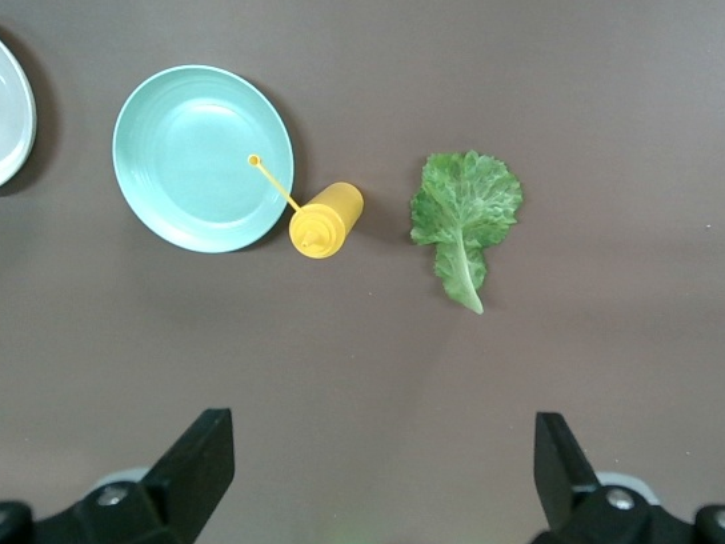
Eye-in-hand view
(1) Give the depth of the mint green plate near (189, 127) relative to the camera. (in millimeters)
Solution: around 556mm
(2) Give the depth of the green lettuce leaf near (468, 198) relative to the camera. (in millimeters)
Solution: around 547mm
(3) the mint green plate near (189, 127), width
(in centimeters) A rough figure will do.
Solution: around 20cm
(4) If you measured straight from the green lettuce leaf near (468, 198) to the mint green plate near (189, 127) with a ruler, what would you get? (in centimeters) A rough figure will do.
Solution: around 31cm
